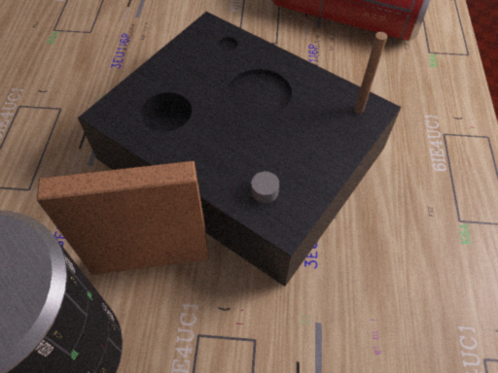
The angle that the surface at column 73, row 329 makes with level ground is 90 degrees.
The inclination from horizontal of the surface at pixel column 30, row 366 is 90 degrees.
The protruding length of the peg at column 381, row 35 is 6.1 cm.
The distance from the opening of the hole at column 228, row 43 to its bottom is 0.4 cm.
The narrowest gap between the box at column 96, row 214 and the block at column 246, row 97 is 0.5 cm.
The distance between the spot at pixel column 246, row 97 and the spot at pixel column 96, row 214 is 13.8 cm.
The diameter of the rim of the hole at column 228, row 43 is 1.5 cm.
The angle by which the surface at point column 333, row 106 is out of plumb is 90 degrees.
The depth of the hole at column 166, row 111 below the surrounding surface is 1.7 cm.
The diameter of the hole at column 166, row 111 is 3.4 cm.
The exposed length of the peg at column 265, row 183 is 0.9 cm.
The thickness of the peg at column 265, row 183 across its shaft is 1.6 cm.
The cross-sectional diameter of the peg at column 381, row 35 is 0.6 cm.
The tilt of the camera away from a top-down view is 32 degrees.
